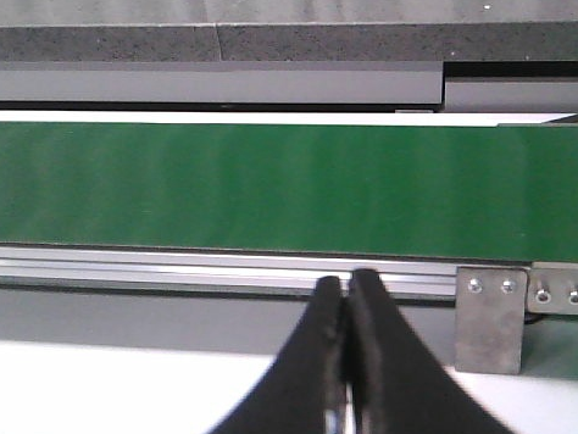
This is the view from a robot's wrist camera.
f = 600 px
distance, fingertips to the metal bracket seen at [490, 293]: 18.3 cm
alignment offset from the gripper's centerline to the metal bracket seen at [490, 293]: 6.8 cm to the right, then 9.0 cm down
